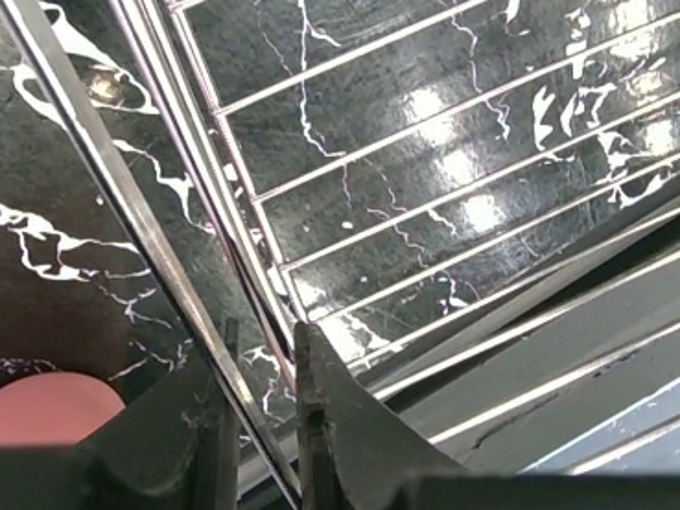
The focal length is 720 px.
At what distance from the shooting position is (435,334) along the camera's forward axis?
1.028 feet

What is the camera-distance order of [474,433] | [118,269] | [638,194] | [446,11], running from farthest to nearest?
[474,433] > [638,194] > [118,269] > [446,11]

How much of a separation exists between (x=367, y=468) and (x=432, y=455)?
0.41 inches

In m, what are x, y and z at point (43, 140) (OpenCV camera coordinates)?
(-0.080, -0.031, 0.188)

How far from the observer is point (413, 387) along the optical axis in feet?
1.10

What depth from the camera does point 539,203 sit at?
0.28 m

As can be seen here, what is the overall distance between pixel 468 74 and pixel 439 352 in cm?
13.9

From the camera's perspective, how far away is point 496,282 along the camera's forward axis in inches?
12.02

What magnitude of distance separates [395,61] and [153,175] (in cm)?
7.9

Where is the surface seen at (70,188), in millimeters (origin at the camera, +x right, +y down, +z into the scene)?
(-77, -19, 201)

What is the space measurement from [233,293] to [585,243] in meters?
0.15

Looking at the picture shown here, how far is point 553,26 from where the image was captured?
228 millimetres

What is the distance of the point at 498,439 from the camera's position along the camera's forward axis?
38.9 cm

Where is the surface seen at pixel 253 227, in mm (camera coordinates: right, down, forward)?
(-29, -9, 235)

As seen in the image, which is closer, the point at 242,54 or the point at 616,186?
the point at 242,54

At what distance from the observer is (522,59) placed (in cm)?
23.1

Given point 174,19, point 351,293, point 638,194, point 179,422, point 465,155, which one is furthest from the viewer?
point 638,194

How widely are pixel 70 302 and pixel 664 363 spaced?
313 mm

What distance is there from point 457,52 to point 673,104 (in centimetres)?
10.1

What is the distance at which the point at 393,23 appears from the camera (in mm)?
205

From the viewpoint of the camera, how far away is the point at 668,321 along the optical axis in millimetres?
368

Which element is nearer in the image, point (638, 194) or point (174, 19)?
point (174, 19)
